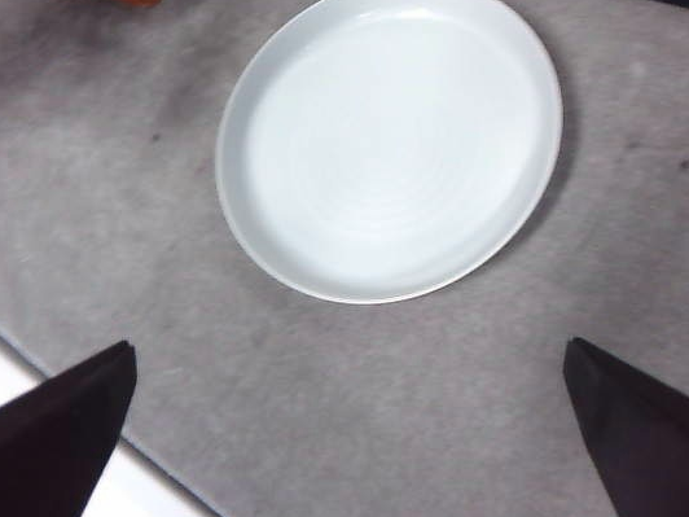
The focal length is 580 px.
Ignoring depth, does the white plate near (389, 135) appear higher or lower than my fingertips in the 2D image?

The white plate near (389, 135) is higher in the 2D image.

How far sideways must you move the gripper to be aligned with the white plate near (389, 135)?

Roughly 2.1 centimetres to the right.

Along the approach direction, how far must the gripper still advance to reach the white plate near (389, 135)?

21.4 centimetres forward.

